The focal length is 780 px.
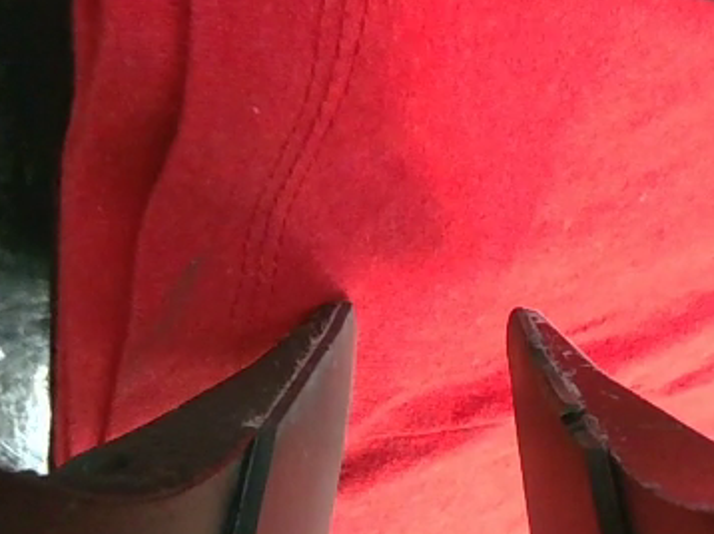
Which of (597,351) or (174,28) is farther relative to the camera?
(597,351)

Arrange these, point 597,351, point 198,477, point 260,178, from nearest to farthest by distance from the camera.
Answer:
point 198,477 → point 260,178 → point 597,351

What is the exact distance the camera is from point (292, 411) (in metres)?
0.09

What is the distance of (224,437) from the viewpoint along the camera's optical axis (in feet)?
0.27

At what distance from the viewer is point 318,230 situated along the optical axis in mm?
133

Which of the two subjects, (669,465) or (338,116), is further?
(338,116)

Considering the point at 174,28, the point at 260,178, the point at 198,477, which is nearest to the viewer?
the point at 198,477

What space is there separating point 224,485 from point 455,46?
8.1 centimetres

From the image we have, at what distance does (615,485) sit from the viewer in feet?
0.22

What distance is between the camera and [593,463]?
7.2 centimetres

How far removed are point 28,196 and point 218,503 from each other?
0.06m

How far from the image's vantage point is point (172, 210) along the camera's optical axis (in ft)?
0.39

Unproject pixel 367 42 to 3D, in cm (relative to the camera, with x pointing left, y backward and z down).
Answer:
(-0.2, -11.4, -3.3)

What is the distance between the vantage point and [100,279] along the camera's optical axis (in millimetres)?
121

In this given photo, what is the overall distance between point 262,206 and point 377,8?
0.04 m

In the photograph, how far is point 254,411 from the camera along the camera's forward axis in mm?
91

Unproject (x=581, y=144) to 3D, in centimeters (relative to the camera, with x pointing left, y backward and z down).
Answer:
(-4.5, -15.0, -2.4)

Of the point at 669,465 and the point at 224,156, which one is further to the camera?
the point at 224,156

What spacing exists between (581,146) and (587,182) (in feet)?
0.04

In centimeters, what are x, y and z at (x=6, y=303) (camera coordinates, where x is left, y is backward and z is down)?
(5.1, -12.0, 0.5)

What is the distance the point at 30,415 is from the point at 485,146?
9.0cm

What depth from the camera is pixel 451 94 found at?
128mm

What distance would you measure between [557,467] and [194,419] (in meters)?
0.04
